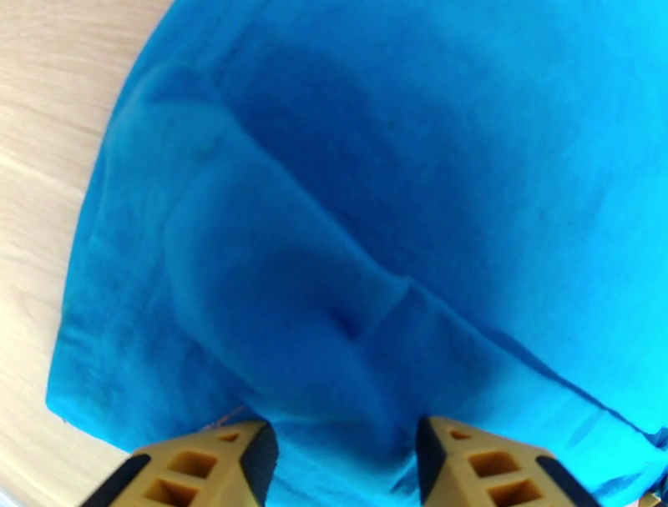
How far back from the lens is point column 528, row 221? 7.2 centimetres
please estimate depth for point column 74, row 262 6.6 centimetres
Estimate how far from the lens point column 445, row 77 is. 6.2 centimetres
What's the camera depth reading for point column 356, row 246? 7.0 centimetres
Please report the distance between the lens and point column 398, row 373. 8.1 centimetres
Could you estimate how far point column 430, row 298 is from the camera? 7.6 centimetres
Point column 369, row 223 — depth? 7.0 centimetres
